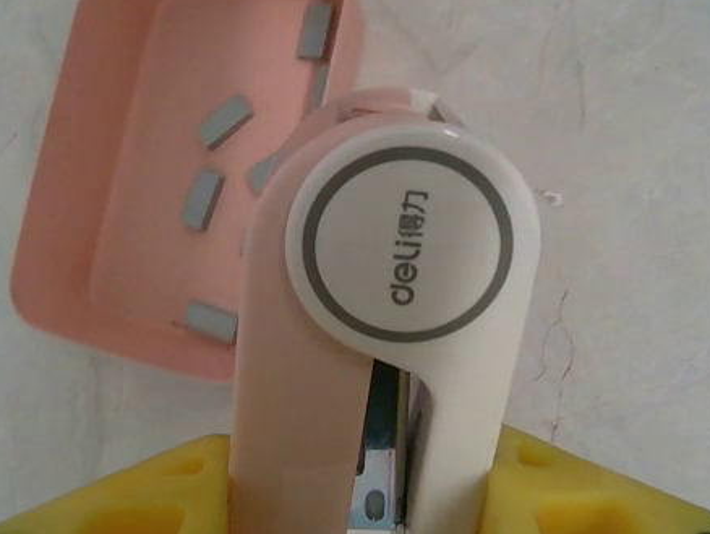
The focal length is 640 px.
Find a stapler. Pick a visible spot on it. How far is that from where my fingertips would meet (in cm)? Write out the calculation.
Where the fingertips would meet: at (352, 470), depth ≈ 9.3 cm
Stapler: at (394, 239), depth ≈ 6.4 cm
Forward = object depth - fingertip depth = 6.4 - 9.3 = -2.9 cm
Right of the fingertips ≈ 0.4 cm
Down from the fingertips ≈ -3.4 cm
Distance = sqrt(forward^2 + right^2 + down^2) = sqrt((-2.9)^2 + 0.4^2 + (-3.4)^2) = 4.5 cm
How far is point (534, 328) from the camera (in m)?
0.249
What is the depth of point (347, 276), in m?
0.065
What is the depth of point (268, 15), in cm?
30.4
